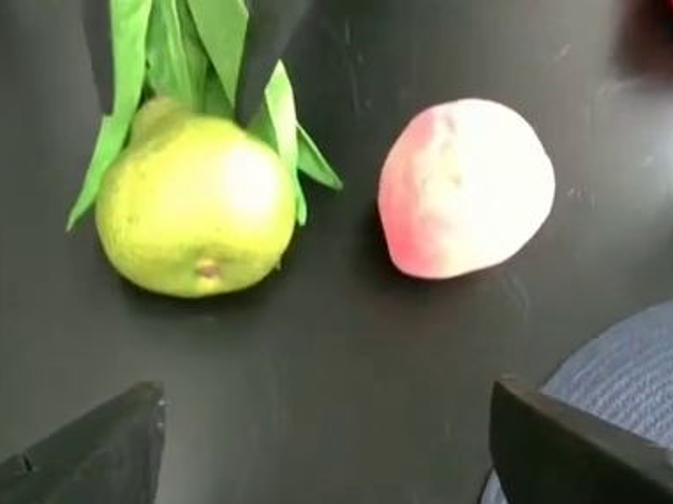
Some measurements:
[request] To keep clear of the pink peach, should the operator jog the gripper to the left or right, as seen in the camera image?
[reply] left
[request] A horizontal scan of the image sees the pink peach before the pear. At which edge, right or left, does the scan finish?
[reply] left
